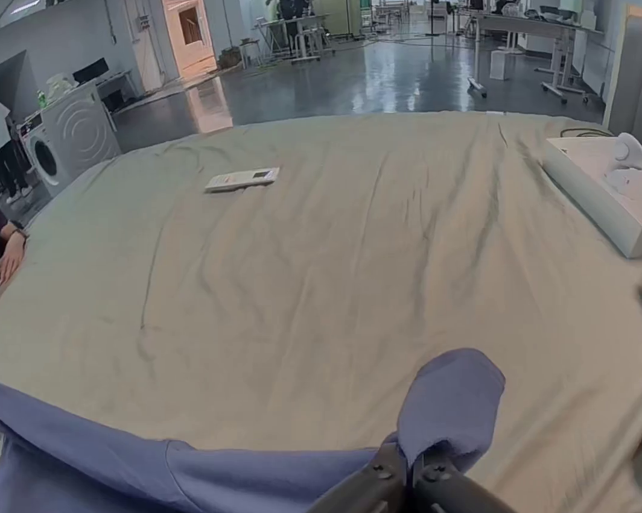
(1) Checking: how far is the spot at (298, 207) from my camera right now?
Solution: 0.60 meters
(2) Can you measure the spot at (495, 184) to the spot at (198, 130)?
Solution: 3.41 meters
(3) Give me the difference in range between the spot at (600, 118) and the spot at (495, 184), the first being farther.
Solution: 1.53 meters
